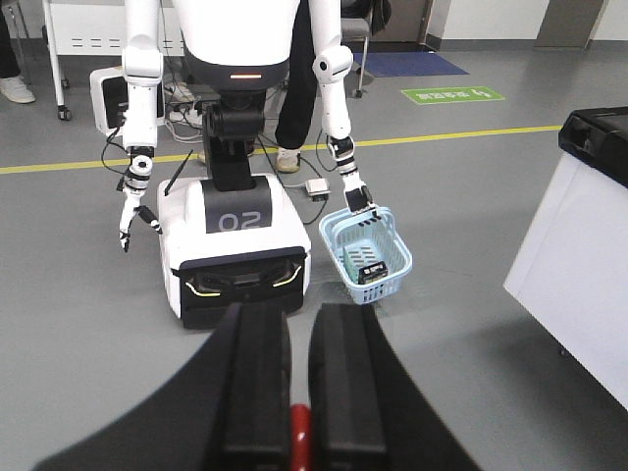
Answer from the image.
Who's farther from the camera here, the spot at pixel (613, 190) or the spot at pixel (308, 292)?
the spot at pixel (308, 292)
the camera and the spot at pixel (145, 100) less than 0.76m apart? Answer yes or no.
no
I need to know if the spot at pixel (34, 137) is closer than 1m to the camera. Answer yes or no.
no
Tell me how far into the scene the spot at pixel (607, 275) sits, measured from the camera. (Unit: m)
1.05m
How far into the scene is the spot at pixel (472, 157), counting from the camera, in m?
2.76m
